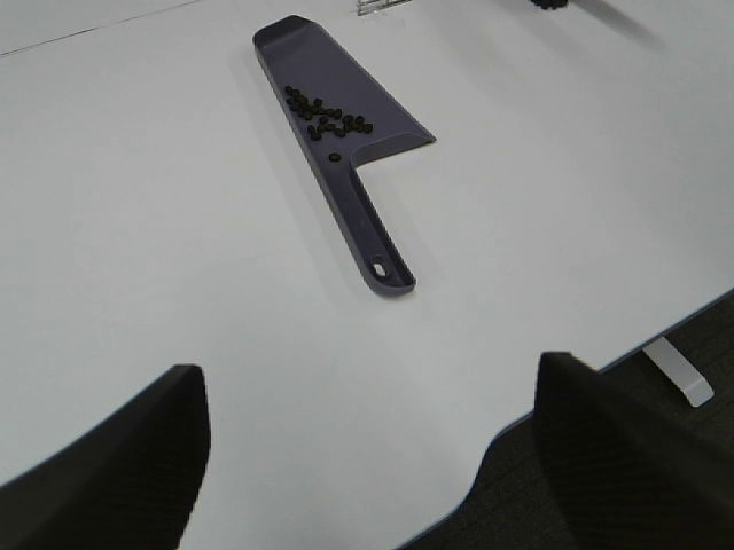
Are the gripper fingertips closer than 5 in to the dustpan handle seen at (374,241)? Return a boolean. false
